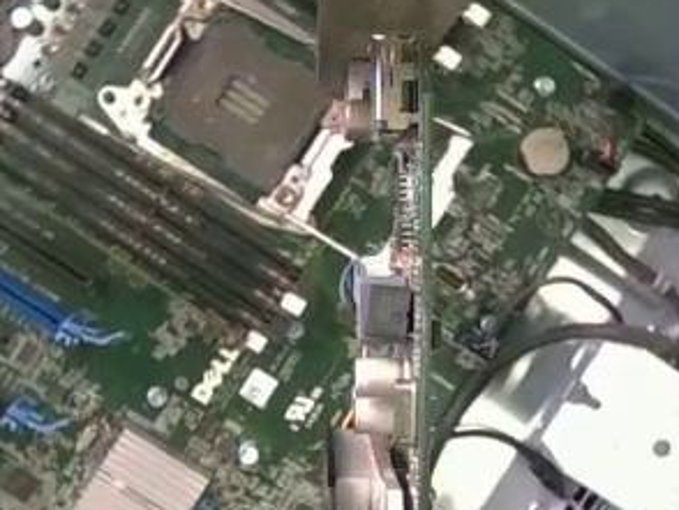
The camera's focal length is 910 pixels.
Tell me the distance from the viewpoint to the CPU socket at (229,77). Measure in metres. about 0.372 metres
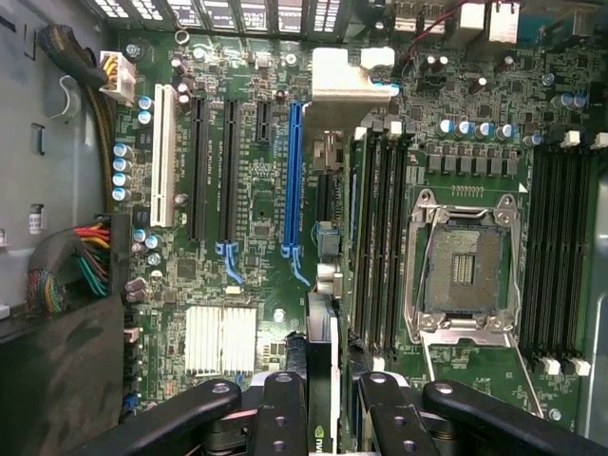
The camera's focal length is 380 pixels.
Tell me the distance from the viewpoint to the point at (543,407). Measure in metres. about 0.257 metres
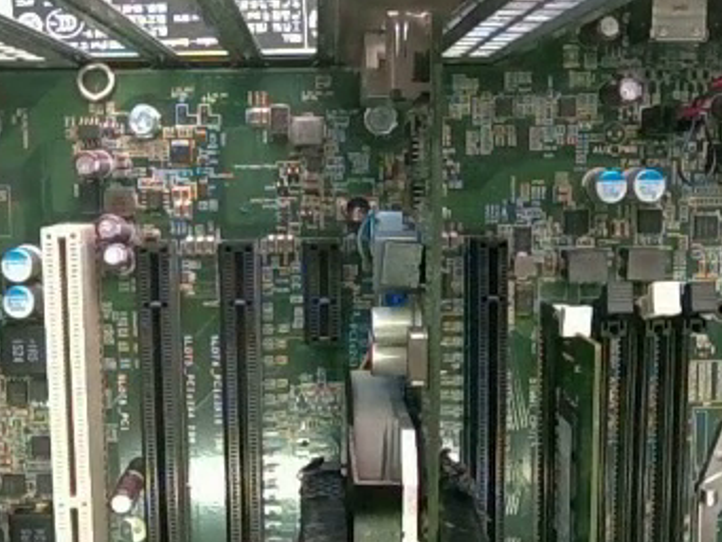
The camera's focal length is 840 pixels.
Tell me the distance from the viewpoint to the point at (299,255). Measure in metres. about 0.209 metres
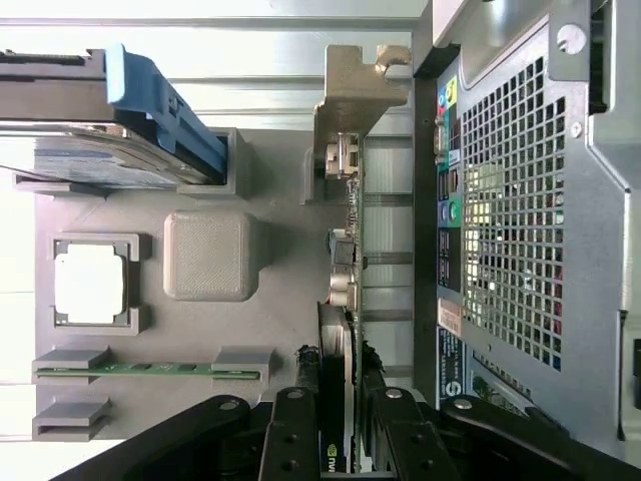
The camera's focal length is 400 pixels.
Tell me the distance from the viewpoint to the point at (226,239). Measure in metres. about 0.123 metres
